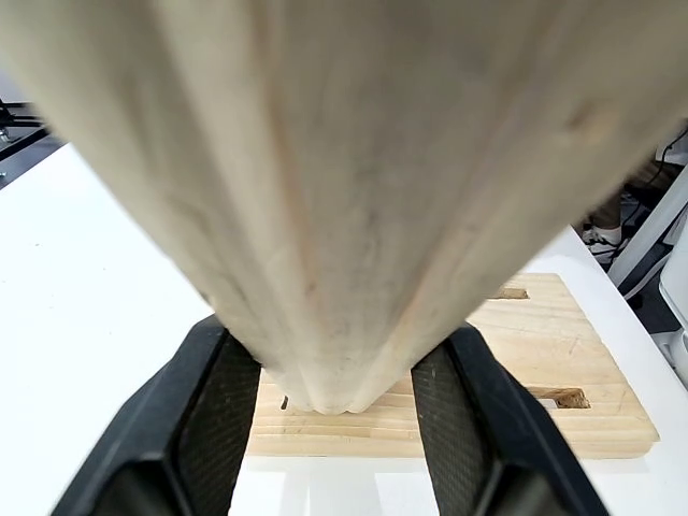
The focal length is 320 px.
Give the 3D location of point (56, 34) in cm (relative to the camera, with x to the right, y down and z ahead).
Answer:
(-5.4, -4.7, 6.0)

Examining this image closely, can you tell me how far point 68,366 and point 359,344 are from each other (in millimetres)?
242

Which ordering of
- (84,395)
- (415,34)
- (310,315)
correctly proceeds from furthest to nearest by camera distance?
(84,395) → (310,315) → (415,34)

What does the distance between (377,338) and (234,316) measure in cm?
3.0

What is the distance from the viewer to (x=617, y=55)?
0.247 feet

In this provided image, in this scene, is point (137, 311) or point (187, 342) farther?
point (137, 311)

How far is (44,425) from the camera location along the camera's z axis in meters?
0.190

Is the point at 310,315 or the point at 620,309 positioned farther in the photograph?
the point at 620,309

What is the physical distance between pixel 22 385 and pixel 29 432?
0.037 metres

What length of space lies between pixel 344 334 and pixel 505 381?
31 millimetres

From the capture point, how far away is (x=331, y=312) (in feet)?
0.209

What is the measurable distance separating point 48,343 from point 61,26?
0.246 m

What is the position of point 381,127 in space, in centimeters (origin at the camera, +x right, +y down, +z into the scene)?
(0.6, -2.3, 4.8)

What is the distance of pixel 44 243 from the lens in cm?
30.2

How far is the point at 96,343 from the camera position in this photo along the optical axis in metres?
0.230

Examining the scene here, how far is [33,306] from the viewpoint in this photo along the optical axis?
0.821ft

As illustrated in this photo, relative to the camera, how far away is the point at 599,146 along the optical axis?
0.083 m

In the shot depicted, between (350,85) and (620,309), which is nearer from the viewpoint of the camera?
(350,85)

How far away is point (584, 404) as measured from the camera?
195 mm

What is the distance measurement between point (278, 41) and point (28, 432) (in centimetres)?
25.5

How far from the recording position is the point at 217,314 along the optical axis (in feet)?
0.230

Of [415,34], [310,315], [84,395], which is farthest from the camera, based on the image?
[84,395]

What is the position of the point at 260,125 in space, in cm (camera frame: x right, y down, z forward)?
(-1.3, -2.4, 5.1)
